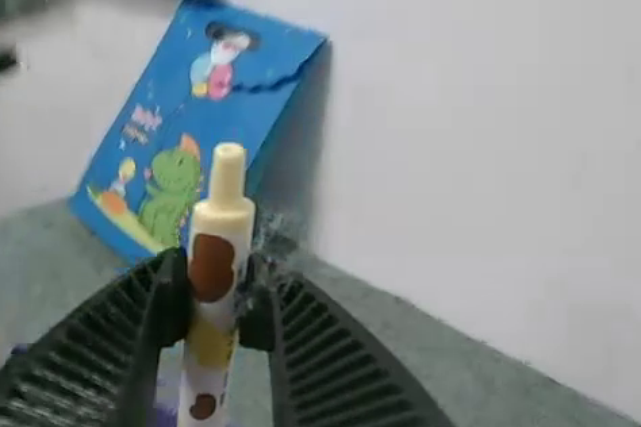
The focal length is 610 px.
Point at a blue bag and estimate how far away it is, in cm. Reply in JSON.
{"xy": [203, 135], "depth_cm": 53.7}
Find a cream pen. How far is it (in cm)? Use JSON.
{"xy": [221, 196], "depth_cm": 11.7}
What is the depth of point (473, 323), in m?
0.49
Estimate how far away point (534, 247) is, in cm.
44.0
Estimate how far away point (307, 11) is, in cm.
55.2
